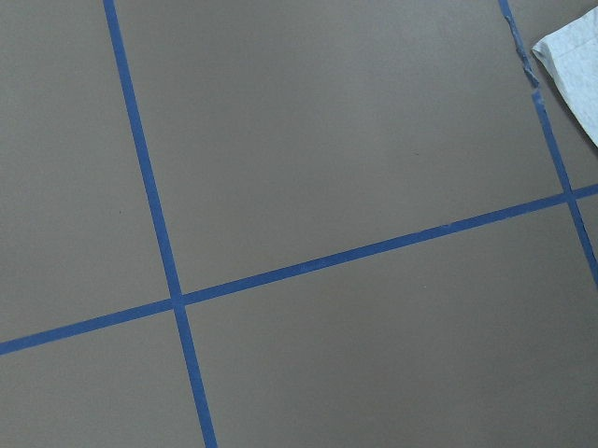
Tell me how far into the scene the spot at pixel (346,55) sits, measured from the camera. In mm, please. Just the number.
442
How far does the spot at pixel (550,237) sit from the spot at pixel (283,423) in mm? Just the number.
318
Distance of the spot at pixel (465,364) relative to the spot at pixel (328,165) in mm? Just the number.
232
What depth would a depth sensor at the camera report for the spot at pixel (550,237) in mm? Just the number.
437
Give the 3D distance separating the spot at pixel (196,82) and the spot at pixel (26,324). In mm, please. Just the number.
271
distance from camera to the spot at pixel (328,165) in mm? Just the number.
426
